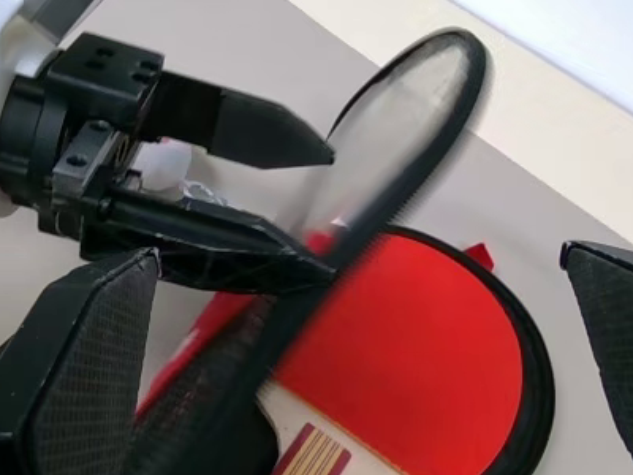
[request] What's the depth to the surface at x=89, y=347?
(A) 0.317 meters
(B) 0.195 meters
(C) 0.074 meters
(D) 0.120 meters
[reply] (C) 0.074 meters
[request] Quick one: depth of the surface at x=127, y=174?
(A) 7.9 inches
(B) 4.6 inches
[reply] (A) 7.9 inches
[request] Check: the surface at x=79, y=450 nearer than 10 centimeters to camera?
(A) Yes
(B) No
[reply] (A) Yes
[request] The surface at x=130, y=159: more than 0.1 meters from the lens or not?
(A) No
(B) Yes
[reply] (B) Yes
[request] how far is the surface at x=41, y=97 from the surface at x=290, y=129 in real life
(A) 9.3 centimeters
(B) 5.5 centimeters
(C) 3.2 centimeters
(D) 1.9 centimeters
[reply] (A) 9.3 centimeters
